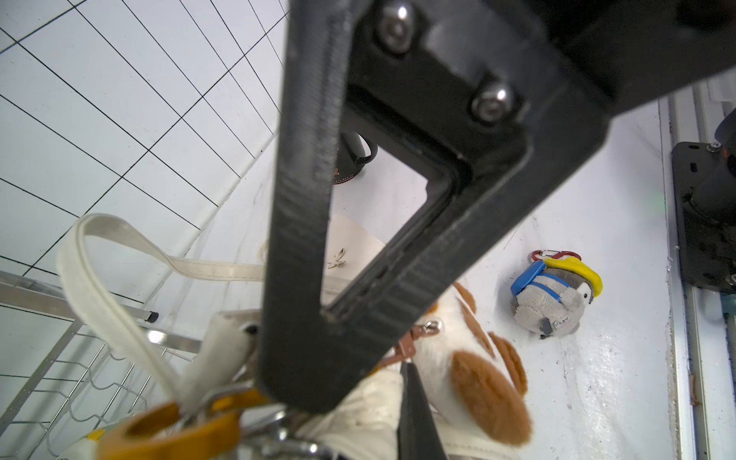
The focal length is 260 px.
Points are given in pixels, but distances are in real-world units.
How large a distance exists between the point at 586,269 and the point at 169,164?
0.623 meters

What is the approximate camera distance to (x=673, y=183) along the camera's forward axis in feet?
1.079

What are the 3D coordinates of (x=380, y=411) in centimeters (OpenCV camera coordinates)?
(0.0, 4.6, 7.0)

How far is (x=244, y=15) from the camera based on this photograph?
51.0cm

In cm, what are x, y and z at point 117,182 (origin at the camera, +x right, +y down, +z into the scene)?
(-40.8, -7.0, 39.8)

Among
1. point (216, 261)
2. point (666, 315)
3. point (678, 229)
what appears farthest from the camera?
point (216, 261)

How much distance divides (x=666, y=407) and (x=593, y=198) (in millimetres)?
220

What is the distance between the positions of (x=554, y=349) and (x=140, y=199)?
0.623 meters

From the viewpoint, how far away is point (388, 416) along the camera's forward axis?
69 mm

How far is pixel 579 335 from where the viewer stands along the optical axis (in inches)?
10.77

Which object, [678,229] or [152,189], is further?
[152,189]

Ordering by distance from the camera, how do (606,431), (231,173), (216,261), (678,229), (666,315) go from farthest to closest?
(231,173) > (216,261) > (678,229) > (666,315) > (606,431)

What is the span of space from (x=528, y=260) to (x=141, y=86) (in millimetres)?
612

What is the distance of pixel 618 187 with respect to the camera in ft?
1.119

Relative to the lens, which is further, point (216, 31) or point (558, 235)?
point (216, 31)

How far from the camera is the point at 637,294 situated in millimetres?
279

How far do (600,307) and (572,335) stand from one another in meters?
0.044

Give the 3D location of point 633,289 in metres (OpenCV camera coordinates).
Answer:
(0.275, 0.059, 0.282)

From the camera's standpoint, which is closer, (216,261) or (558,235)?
(558,235)

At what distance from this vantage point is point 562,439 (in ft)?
0.781

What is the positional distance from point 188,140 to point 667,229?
0.724 metres

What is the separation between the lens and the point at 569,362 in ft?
0.869

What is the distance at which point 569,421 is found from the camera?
24.3 cm
